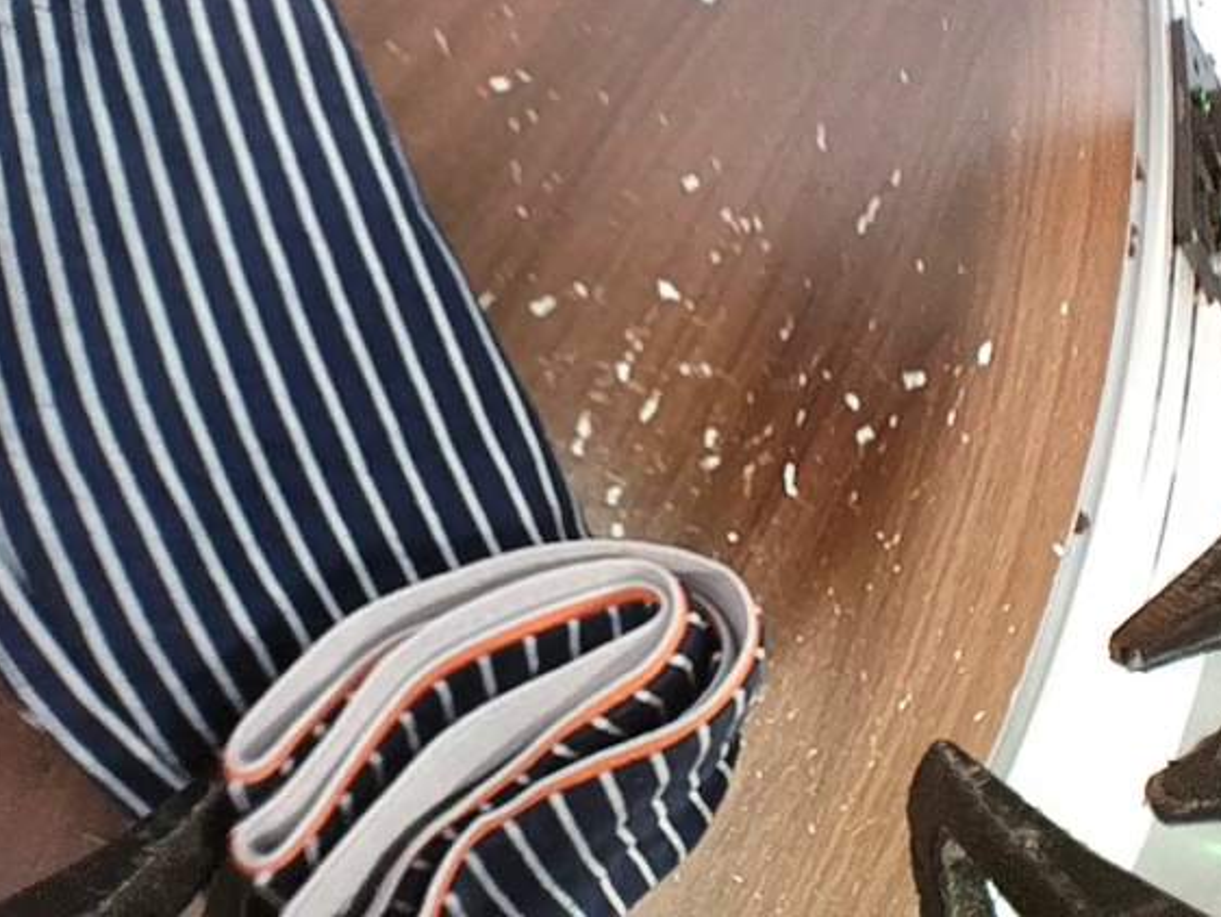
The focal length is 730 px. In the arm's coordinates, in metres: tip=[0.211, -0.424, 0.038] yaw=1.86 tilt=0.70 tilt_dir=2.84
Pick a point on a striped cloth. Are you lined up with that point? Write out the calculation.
Striped cloth: pixel (205, 405)
Spot straight below the gripper: (600, 789)
Error right in the image: about -0.053 m
Error up in the image: about 0.053 m
Image right, in the arm's axes = (cos(yaw), sin(yaw)) = (cos(1.86), sin(1.86)) = (-0.285, 0.958)
Image up, in the arm's axes = (-sin(yaw), cos(yaw)) = (-0.958, -0.285)
Move = error right * image right + error up * image up = -0.053 * (-0.285, 0.958) + 0.053 * (-0.958, -0.285) = (-0.036, -0.066) m
Target = tip + move = (0.211, -0.424) + (-0.036, -0.066) = (0.175, -0.490) m
Length of the move = sqrt((-0.036)^2 + (-0.066)^2) = 0.075 m
Lined up (within 0.02 m)? 0.075 >= 0.02, so no
